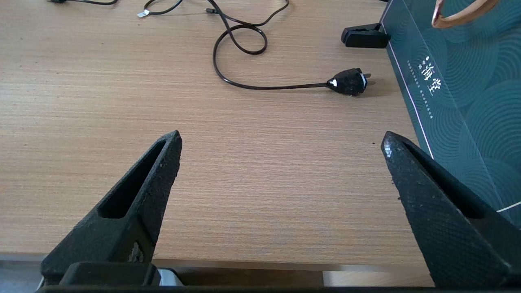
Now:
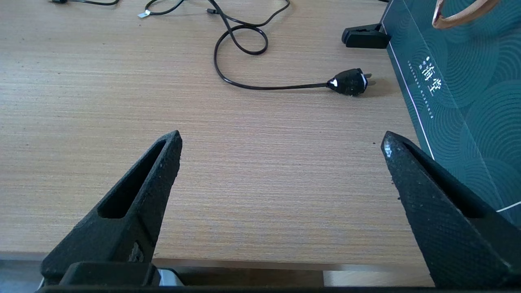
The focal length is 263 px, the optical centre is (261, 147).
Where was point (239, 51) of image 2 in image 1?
[238, 50]
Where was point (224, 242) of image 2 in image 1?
[223, 242]
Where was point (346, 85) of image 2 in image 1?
[346, 85]
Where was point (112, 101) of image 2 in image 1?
[111, 101]
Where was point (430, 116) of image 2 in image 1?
[430, 116]
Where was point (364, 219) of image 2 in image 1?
[363, 220]
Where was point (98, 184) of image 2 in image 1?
[97, 184]
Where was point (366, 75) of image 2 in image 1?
[366, 75]
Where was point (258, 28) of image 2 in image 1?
[257, 28]
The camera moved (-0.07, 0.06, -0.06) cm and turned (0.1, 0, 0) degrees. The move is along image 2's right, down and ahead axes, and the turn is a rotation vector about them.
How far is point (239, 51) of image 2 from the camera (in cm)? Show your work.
Same point in image 1: (238, 50)
Lens distortion: small
With the camera's turn undone = (238, 50) rotated by (-0.1, 0, 0) degrees = (238, 51)
Disparity in x = 238 − 239 = -1 px, too small to triangulate
Depth ≈ 38.9 cm
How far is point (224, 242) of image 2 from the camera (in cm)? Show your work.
Same point in image 1: (223, 242)
Lens distortion: small
With the camera's turn undone = (223, 242) rotated by (-0.1, 0, 0) degrees = (223, 243)
Disparity in x = 223 − 224 = -1 px, too small to triangulate
Depth ≈ 25.2 cm
